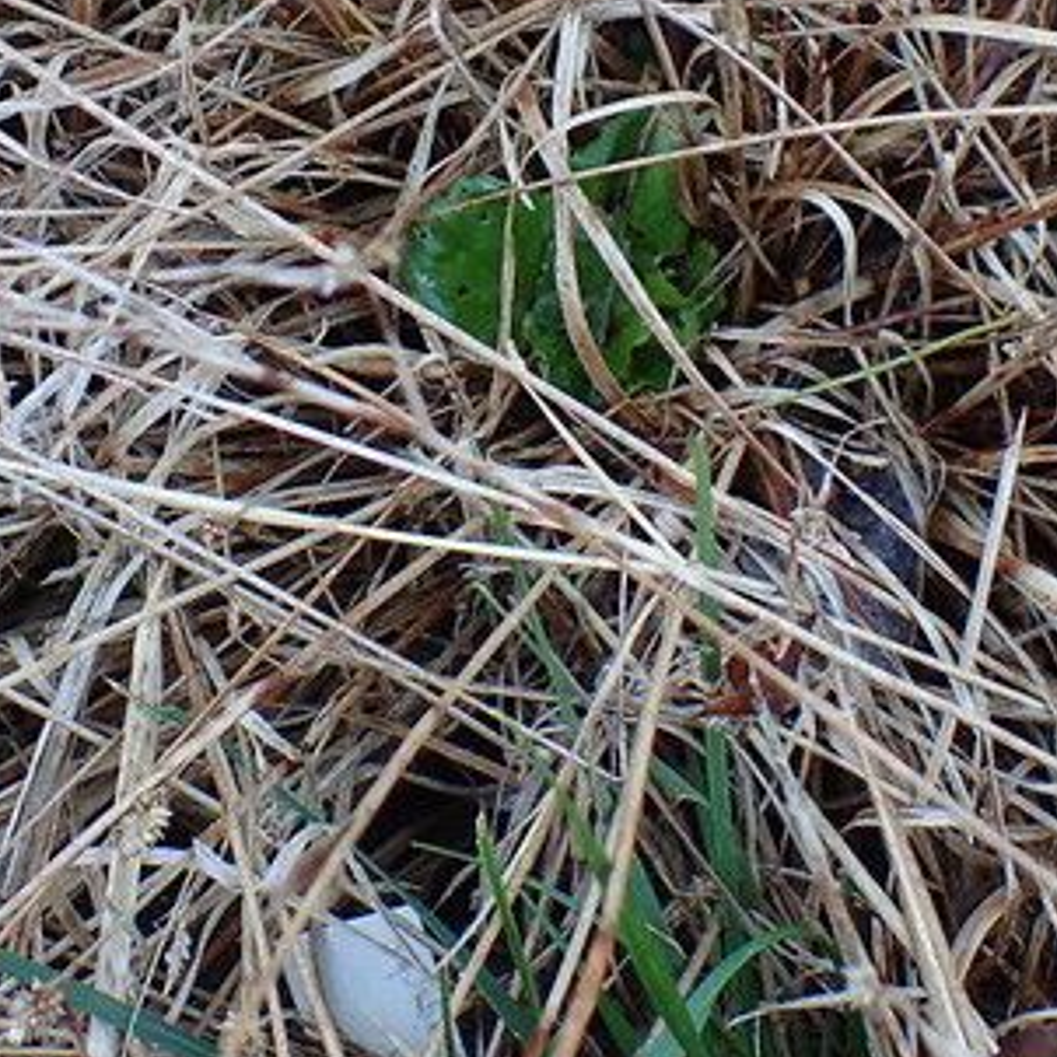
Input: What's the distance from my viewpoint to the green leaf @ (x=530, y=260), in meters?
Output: 0.646 meters
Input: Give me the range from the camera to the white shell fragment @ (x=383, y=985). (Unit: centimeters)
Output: 60.6 centimeters
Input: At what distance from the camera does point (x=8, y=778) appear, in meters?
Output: 0.647 meters
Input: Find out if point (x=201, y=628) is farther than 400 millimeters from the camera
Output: yes
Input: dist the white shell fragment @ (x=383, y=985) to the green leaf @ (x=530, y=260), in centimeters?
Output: 13.1 centimeters
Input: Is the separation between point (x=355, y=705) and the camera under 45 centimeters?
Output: no
